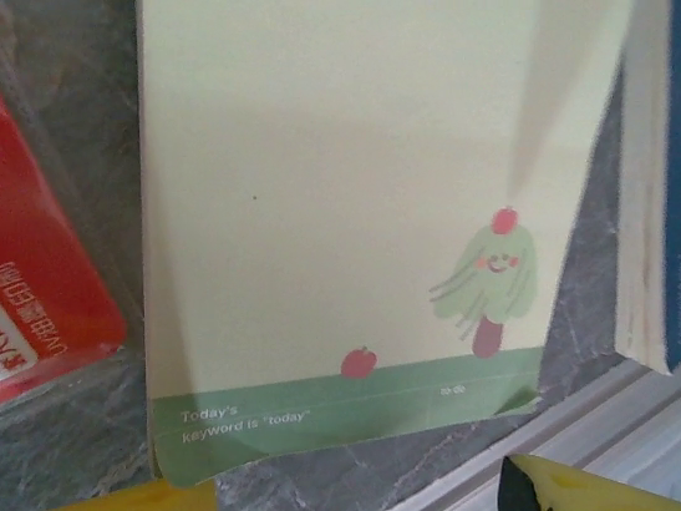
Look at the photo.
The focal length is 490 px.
Input: To shift a zoomed-in viewing window from the red packet at (39, 317) over to the book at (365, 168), would the window move left or right?
Options: left | right
Output: right
Input: A bar sliding in from the right side of the image would reach which one last, the book or the red packet at (39, 317)?
Options: the book | the red packet
Output: the red packet
